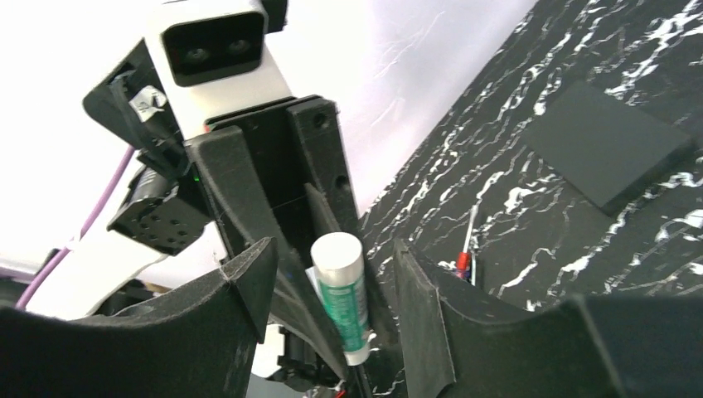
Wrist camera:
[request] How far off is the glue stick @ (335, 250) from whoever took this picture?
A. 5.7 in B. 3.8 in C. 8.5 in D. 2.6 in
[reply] A. 5.7 in
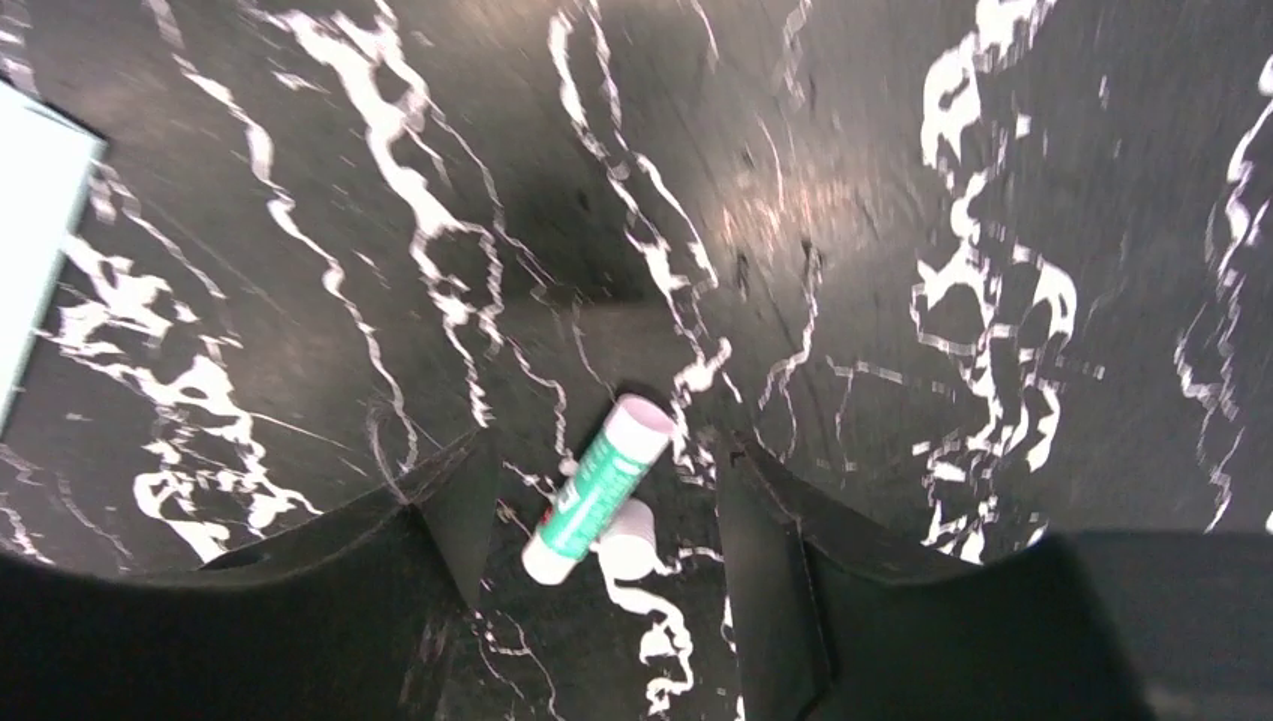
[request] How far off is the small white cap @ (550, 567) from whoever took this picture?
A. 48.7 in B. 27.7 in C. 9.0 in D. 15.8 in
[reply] C. 9.0 in
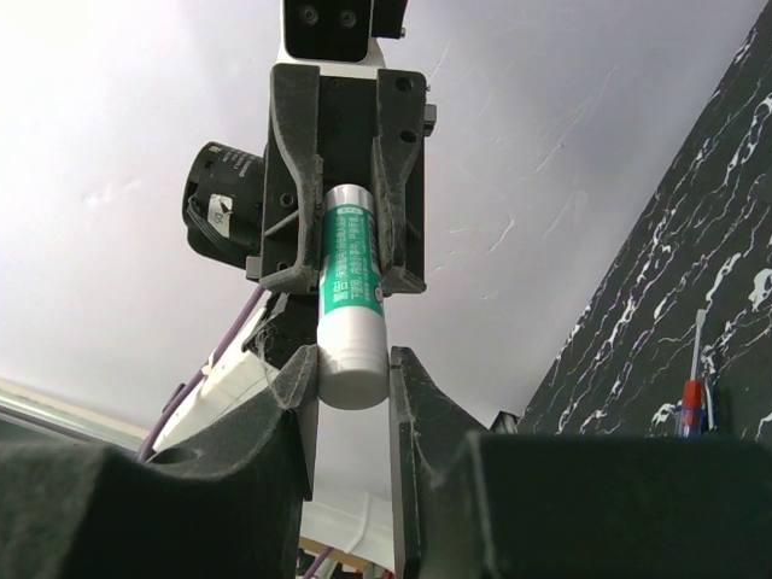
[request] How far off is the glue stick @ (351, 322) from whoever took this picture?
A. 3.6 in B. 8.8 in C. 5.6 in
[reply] C. 5.6 in
